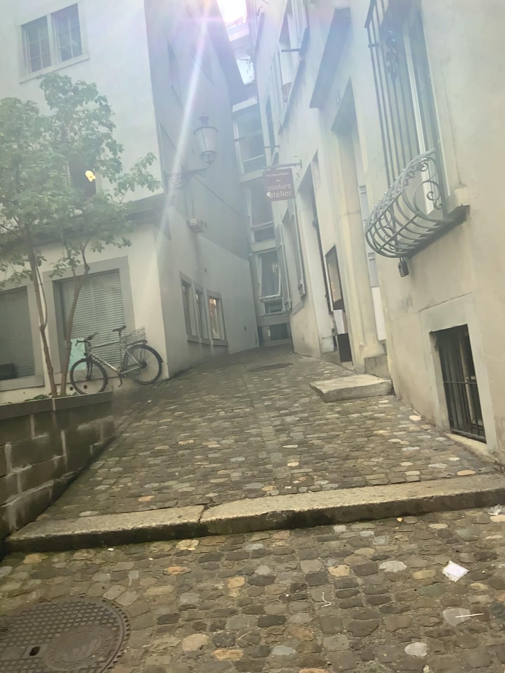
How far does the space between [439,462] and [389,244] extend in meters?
1.60

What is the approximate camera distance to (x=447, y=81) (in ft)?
10.5

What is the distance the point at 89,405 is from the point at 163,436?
0.68m

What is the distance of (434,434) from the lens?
4055 millimetres

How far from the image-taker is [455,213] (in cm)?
331

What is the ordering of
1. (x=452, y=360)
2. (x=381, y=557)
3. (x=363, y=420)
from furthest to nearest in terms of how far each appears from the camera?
(x=363, y=420) → (x=452, y=360) → (x=381, y=557)

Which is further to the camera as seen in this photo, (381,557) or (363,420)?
(363,420)

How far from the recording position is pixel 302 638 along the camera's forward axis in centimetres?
208

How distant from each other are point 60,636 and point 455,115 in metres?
3.22

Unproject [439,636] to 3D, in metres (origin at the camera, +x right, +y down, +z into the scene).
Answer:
(0.67, 1.10, 2.02)

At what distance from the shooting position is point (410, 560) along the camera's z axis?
2.50 m

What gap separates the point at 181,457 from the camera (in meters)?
4.11

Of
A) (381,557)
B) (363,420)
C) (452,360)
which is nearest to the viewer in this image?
(381,557)

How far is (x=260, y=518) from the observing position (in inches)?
119

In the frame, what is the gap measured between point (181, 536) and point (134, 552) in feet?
0.81

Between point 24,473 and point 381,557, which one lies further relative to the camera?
point 24,473

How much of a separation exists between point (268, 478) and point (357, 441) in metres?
0.85

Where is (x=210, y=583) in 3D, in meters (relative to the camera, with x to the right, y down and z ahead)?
(-0.18, 1.13, 2.50)

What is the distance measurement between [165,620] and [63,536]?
981 mm

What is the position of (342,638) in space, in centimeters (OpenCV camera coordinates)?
(33, 113, 206)

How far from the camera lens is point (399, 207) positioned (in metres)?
3.45

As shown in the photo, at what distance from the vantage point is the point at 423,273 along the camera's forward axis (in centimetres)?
414
